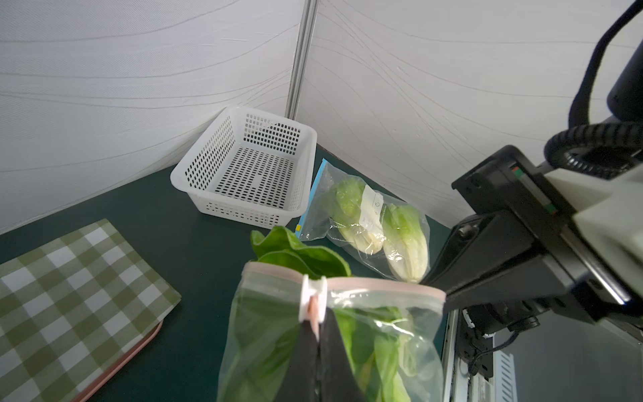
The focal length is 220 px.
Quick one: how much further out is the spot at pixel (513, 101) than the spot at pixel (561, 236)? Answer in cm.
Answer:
About 41.3cm.
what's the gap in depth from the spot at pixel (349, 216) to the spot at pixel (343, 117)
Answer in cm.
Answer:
About 31.1cm.
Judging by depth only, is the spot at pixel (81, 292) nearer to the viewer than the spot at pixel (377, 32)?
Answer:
Yes.
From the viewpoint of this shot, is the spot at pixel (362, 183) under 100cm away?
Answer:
Yes.
